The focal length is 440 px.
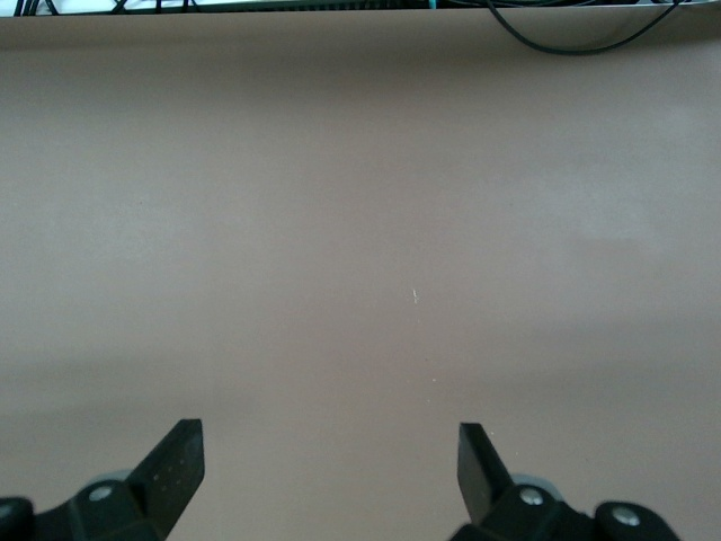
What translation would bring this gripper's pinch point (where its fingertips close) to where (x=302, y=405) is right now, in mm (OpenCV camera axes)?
(-66, 108, 386)

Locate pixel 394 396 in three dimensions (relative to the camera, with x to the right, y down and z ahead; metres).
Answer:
(0.040, 0.157, 0.551)

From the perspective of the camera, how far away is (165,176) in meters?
0.54

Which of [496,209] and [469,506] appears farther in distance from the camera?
[496,209]

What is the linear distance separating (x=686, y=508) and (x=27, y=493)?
842 mm

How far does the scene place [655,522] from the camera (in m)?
0.09

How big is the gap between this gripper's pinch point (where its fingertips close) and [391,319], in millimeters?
387

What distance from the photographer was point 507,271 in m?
0.55

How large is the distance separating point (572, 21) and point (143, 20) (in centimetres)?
53.7

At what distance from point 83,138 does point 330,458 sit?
0.51m

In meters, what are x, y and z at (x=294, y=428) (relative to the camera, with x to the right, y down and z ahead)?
(-0.087, 0.198, 0.550)

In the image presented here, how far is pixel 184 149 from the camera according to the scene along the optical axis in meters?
0.54

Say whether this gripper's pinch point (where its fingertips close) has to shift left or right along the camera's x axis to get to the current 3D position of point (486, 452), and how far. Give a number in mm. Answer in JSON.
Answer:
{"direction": "right", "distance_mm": 46}

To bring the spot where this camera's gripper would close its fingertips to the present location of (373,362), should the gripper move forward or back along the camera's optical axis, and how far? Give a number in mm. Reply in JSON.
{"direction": "forward", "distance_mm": 386}

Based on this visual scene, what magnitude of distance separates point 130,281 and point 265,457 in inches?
11.00

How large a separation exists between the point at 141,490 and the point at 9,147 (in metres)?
0.61

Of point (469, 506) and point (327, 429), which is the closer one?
point (469, 506)

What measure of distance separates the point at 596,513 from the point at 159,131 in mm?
585

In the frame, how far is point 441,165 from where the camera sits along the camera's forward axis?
0.55 meters

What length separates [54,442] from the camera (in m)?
0.55

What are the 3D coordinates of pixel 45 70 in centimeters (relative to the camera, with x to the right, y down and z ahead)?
(-39.4, -25.0, 53.5)

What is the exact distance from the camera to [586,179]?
1.800ft

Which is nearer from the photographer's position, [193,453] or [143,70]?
[193,453]

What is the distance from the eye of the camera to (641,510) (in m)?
0.10

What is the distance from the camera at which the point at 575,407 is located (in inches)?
21.84
